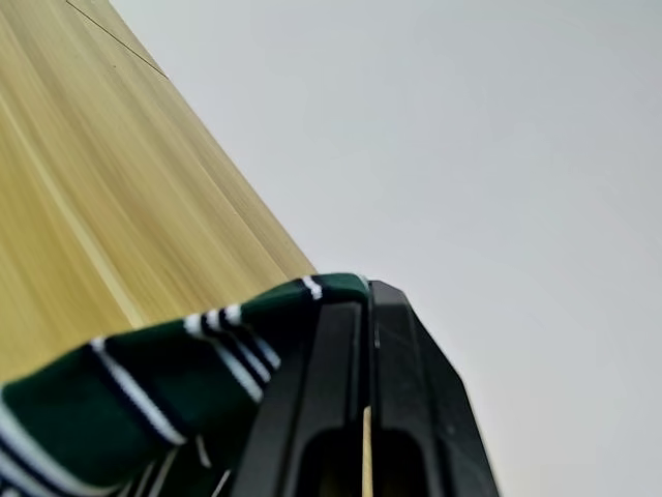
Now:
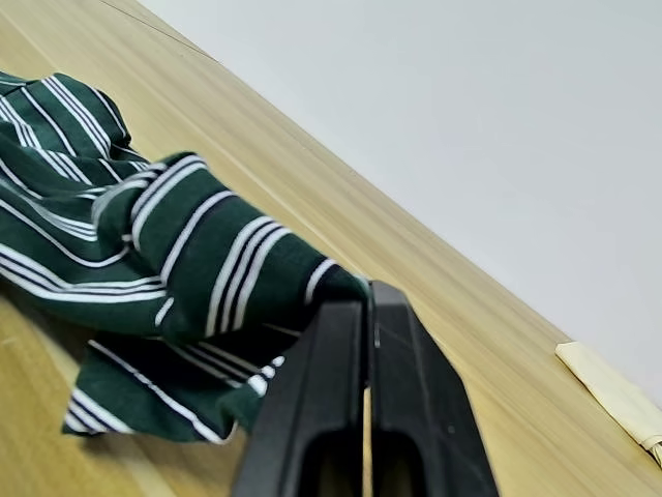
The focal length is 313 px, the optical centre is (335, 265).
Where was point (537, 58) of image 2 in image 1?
[488, 240]
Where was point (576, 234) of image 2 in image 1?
[498, 428]
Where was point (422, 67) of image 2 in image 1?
[377, 209]
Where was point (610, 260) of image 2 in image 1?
[526, 464]
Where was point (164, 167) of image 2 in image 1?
moved
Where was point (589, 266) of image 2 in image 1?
[504, 465]
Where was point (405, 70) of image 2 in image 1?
[360, 205]
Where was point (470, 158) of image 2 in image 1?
hidden
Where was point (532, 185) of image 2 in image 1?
[462, 364]
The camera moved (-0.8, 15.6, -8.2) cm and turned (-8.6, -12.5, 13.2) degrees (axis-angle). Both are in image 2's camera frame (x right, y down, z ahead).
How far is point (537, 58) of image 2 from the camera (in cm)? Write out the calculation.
Match in image 1: (488, 240)
Lens distortion: small
Corrected for the turn = (488, 240) rotated by (8.6, 12.5, -13.2) degrees = (573, 135)
Shift in y = 135 - 58 = 77 px
Pixels from centre = 135 - 265 = -130 px
Depth = (focal length · move down - pixels from centre · move ahead) / shift = (313 · 15.6 - (-130) · (-8.2)) / 77 = (4882.8 - 1066) / 77 = 3816.8 / 77 = 49.6 cm
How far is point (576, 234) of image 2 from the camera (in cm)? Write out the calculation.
Match in image 1: (498, 428)
Lens distortion: small
Corrected for the turn = (498, 428) rotated by (8.6, 12.5, -13.2) degrees = (617, 341)
Shift in y = 341 - 234 = 107 px
Pixels from centre = 341 - 265 = 76 px
Depth = (focal length · move down - pixels from centre · move ahead) / shift = (313 · 15.6 - 76 · (-8.2)) / 107 = (4882.8 - (-623.2)) / 107 = 5506 / 107 = 51.5 cm
